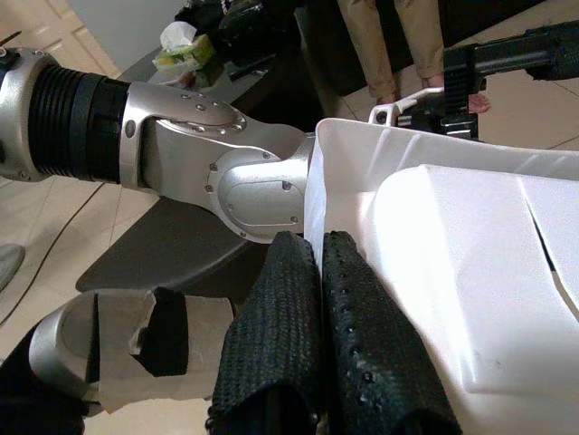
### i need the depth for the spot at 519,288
About 7.7 cm

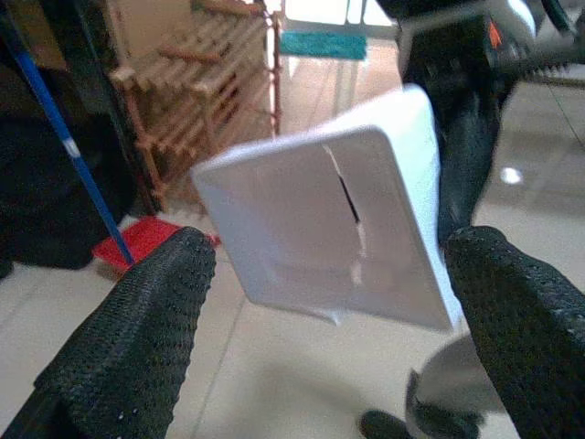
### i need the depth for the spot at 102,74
About 81.4 cm

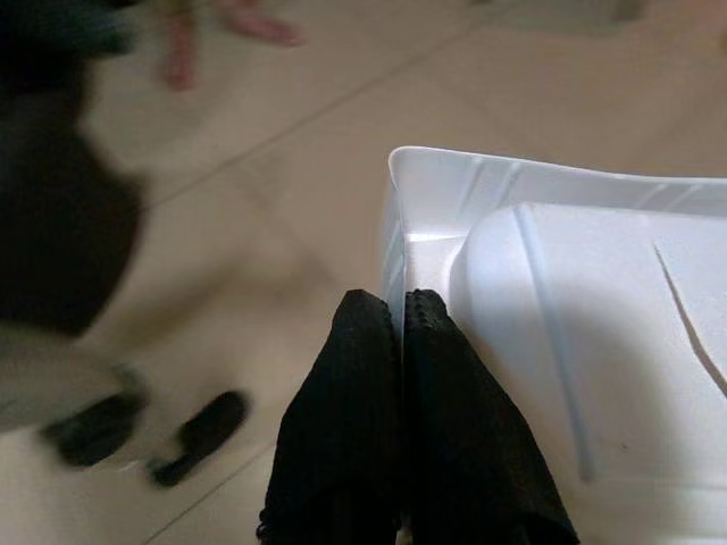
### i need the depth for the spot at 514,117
About 92.7 cm

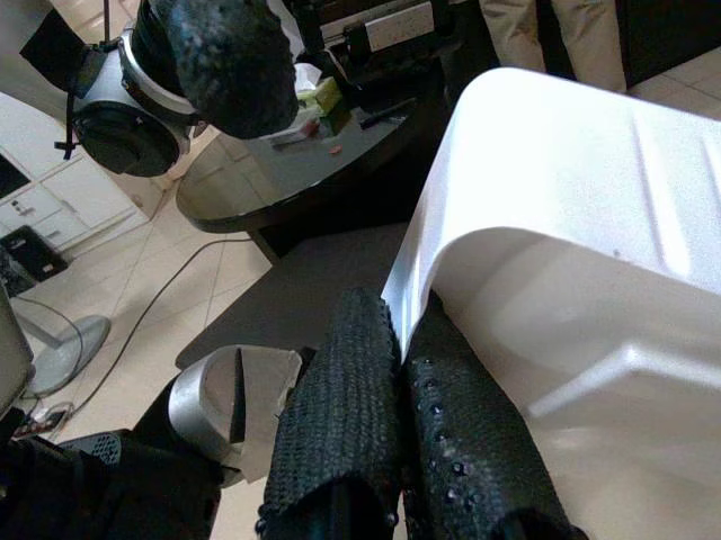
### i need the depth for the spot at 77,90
About 26.8 cm

